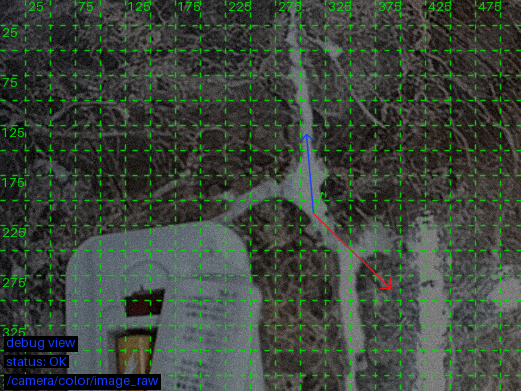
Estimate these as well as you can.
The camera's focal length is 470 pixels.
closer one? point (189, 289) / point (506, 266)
point (189, 289)
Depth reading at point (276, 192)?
~14.2 cm
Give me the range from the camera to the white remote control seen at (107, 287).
~11.0 cm
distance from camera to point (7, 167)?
~14.8 cm
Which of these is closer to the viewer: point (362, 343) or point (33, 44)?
point (362, 343)
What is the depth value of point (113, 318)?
~10.6 cm
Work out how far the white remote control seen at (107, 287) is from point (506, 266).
~11.6 cm
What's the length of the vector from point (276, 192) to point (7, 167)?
~9.4 cm
